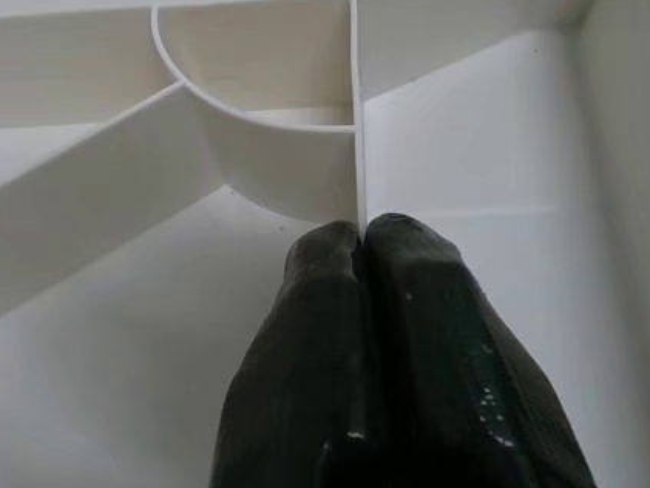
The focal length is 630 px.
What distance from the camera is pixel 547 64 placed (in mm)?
151

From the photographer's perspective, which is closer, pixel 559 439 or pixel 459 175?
pixel 559 439

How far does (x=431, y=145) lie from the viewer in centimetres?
14.6

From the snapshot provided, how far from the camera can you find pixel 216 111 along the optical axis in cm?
12.4

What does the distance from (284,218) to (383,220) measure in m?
0.054

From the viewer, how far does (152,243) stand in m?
0.148

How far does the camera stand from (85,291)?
0.475ft

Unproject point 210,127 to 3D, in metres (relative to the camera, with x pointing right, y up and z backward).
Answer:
(-0.024, 0.025, -0.131)

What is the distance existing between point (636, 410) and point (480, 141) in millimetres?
65

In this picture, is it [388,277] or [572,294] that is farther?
[572,294]

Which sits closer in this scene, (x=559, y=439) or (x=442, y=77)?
(x=559, y=439)

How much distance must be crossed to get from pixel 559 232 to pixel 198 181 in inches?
3.16

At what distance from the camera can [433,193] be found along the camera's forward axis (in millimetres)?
139

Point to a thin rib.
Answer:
(357, 85)

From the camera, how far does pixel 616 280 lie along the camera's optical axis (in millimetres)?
125

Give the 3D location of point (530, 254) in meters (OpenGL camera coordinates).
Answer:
(0.042, -0.002, -0.130)

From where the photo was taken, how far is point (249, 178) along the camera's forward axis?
0.456 ft
